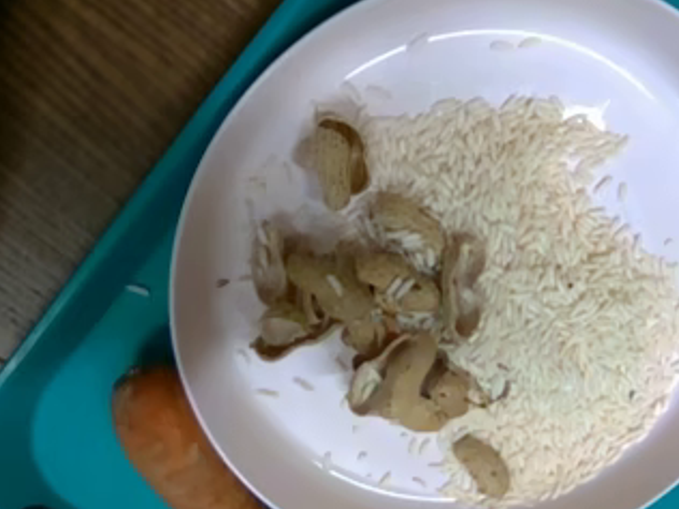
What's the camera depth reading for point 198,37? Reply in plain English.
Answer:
As far as I can tell, point 198,37 is 19.7cm from the camera.
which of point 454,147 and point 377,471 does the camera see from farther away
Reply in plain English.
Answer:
Between point 454,147 and point 377,471, the object deeper in the scene is point 377,471.
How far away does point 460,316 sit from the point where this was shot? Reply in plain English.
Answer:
The estimated depth of point 460,316 from the camera is 19.9cm.
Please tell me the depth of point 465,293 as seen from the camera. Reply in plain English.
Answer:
Point 465,293 sits 19.8cm from the camera.
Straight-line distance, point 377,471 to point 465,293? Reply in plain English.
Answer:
The vector from point 377,471 to point 465,293 has a length of 7.6cm.
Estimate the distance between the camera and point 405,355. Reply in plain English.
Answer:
The photo places point 405,355 at a depth of 19.7cm.
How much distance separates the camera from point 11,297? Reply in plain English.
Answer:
Point 11,297 has a depth from the camera of 21.5cm.
